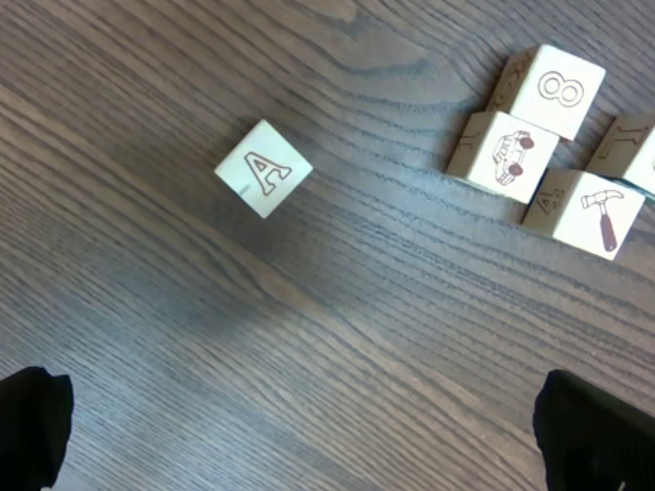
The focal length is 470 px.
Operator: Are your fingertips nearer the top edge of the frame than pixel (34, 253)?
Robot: no
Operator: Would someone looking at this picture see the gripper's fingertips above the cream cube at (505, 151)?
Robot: no
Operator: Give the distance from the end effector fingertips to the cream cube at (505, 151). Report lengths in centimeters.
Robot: approx. 14.9 cm
